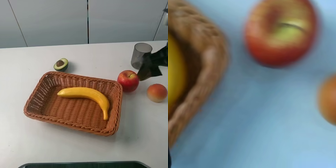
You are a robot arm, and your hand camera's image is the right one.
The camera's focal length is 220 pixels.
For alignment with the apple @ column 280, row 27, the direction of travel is right.
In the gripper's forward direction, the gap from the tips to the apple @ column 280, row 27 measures 0.116 metres.
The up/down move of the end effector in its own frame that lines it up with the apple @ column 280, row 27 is 0.041 metres up.
